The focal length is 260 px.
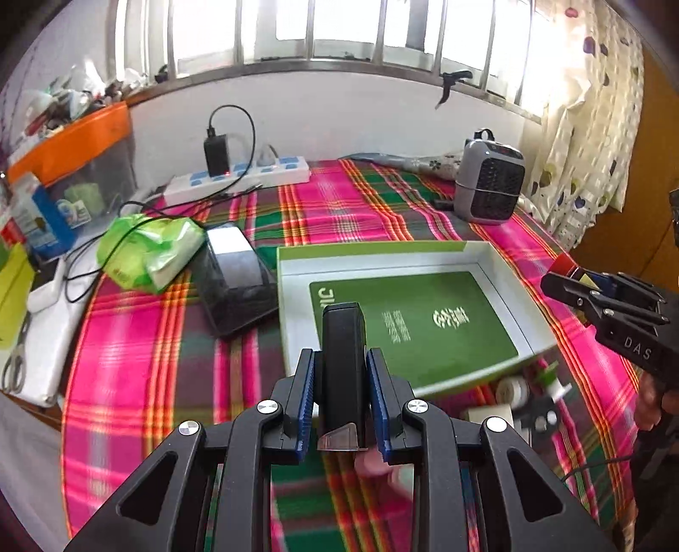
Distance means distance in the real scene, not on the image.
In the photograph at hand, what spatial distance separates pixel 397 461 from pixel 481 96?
699 mm

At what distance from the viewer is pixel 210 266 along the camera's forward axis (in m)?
0.250

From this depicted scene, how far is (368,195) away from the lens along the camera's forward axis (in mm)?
390

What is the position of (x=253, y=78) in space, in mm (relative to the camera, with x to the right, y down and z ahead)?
(-159, -392, 352)

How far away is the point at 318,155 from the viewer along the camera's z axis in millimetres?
495

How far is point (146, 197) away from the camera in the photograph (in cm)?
39.3

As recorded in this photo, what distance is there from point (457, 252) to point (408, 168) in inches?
10.88

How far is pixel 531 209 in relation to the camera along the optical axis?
47.6 cm

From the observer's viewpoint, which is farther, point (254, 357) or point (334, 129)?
point (334, 129)

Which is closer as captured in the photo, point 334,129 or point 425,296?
point 425,296

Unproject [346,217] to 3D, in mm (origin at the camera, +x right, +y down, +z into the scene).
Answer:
(10, -91, 324)

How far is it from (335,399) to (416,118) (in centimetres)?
57.6

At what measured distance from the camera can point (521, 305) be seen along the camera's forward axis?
22.3 centimetres

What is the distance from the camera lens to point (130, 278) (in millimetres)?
210

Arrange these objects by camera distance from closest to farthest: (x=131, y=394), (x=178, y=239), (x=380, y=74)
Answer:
(x=131, y=394) → (x=178, y=239) → (x=380, y=74)

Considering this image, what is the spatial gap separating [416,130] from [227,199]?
0.421 metres

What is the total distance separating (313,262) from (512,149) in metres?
0.331

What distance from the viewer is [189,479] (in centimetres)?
4.3

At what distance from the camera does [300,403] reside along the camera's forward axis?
0.263ft

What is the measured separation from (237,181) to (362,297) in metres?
0.286

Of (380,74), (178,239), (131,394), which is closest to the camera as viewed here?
(131,394)

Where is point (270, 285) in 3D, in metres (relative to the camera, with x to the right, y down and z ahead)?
(-0.063, -0.003, 0.238)

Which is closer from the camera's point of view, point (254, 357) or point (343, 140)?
point (254, 357)
